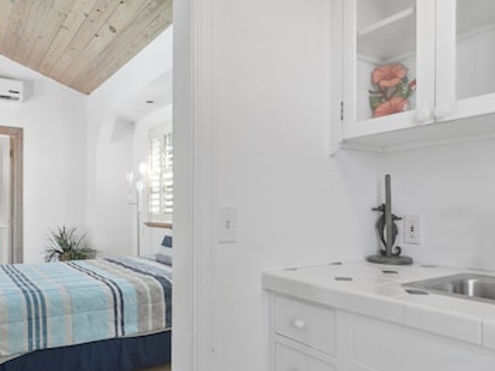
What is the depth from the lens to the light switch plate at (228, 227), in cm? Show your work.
Edge pixels: (228, 206), (228, 243)
True span parallel to the image plane ≈ 12.3 cm
Span in the image = 243 - 206 = 37 px
Focal length ≈ 400 px
Depth = focal length · true span / span in the image = 400 · 12.3 / 37 = 133.0 cm
